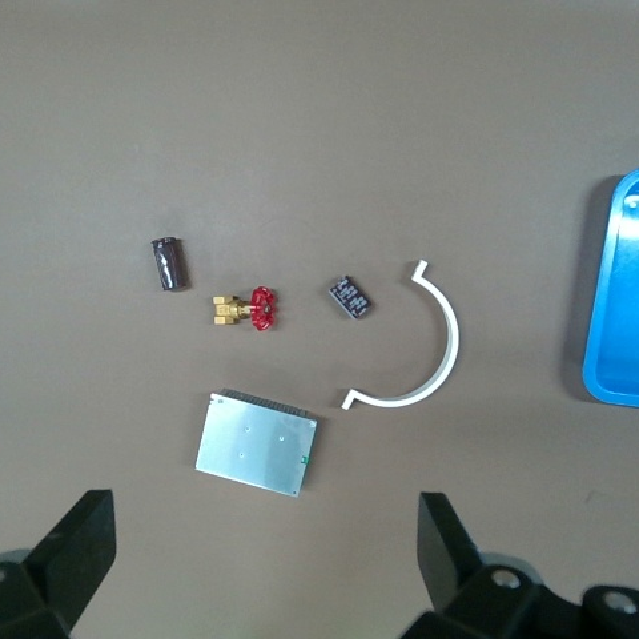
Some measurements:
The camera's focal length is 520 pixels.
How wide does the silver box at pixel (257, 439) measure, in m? That'd be about 0.129m.
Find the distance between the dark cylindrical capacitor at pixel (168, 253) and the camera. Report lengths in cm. Depth: 61.6cm.
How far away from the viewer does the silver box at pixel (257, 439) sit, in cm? Approximately 61.6cm.
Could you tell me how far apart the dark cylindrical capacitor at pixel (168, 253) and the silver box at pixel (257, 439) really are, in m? They're about 0.246m apart.
